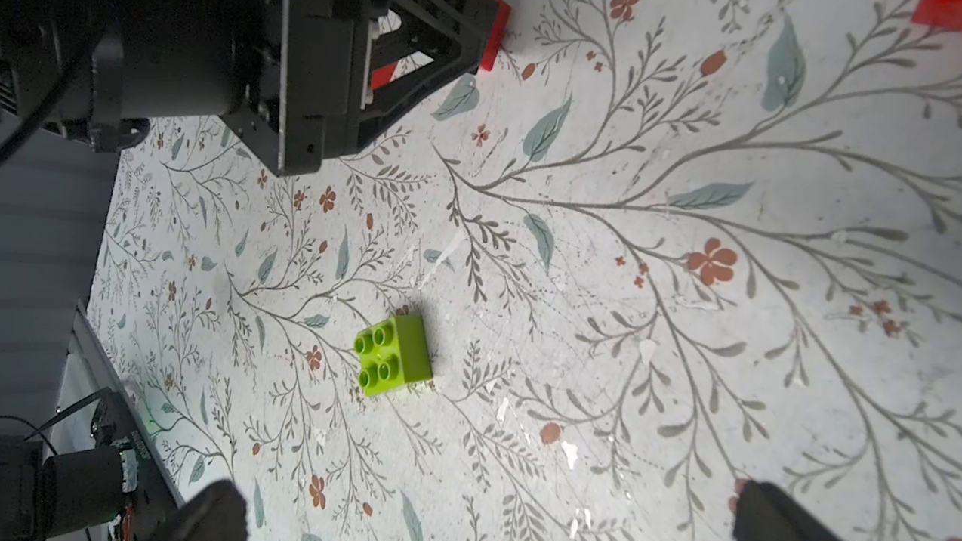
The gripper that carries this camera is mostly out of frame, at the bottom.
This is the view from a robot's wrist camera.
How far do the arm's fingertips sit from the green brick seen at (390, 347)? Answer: approx. 0.170 metres
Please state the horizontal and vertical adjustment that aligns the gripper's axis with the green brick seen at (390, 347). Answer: left by 0.055 metres and down by 0.078 metres
